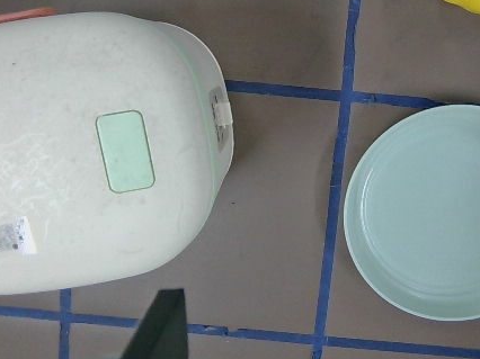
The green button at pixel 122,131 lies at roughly 28.8 cm from the camera.
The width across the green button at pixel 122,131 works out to 2.5 cm.
